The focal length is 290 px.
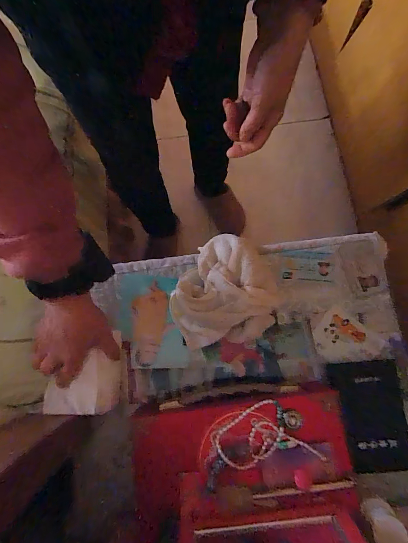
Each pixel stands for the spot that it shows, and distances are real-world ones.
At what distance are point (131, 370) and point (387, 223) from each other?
26.55 inches

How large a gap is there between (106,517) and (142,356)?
0.645 ft

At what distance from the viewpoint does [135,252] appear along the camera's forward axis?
87.7 cm

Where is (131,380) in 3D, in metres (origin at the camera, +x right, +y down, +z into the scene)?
(-0.109, 0.163, 0.432)

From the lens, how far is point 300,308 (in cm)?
45.1

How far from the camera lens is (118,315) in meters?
0.459

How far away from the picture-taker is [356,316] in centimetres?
44.4

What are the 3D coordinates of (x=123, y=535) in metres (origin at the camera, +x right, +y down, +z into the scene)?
(-0.096, 0.315, 0.339)

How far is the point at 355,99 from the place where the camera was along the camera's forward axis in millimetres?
800

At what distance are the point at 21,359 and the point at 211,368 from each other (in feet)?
0.913

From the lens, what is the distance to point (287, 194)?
104.7 cm

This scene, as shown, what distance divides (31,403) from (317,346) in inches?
16.95

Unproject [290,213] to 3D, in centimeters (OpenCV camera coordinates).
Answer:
(31.3, -20.8, 104.3)

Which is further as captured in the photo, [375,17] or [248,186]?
[248,186]

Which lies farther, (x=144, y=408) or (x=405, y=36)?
(x=405, y=36)

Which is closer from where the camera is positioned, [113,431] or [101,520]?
[101,520]

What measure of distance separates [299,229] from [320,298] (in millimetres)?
629

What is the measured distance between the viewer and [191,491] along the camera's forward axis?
342 millimetres

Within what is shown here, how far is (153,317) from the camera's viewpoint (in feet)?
1.493

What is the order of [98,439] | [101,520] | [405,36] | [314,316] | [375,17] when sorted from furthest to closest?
1. [375,17]
2. [405,36]
3. [314,316]
4. [98,439]
5. [101,520]

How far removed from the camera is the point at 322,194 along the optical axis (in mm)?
1000

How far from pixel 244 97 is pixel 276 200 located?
71.2cm

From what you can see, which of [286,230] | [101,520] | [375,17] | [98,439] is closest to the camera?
[101,520]
